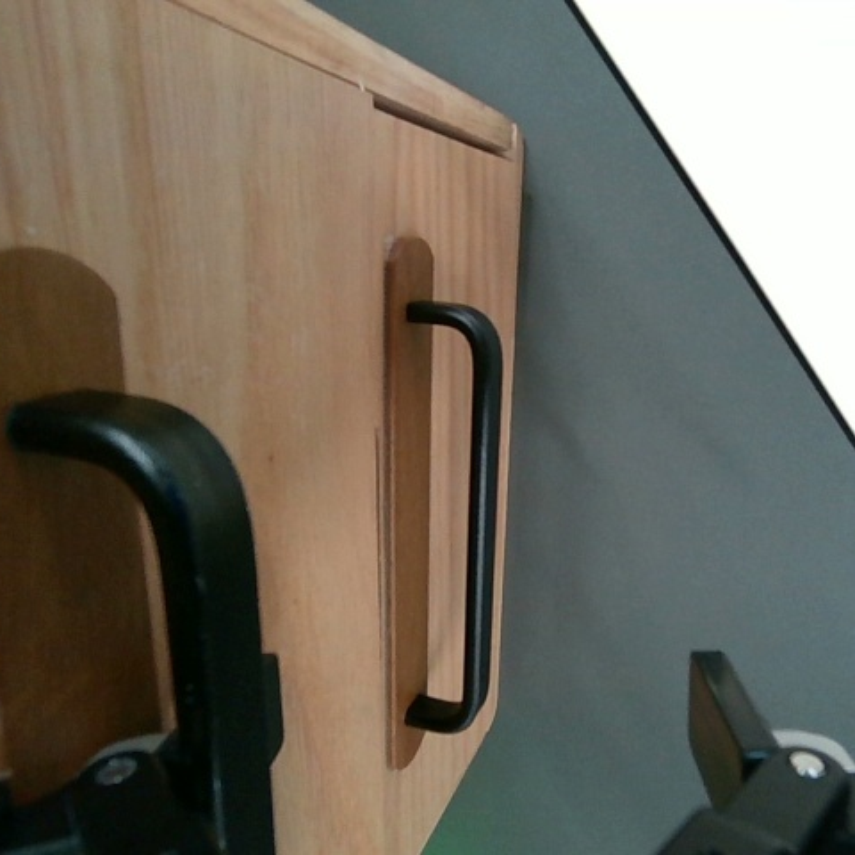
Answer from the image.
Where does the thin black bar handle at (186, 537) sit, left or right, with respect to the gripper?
left
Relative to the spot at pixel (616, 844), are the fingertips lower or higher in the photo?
higher
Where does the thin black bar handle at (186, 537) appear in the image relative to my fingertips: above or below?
above
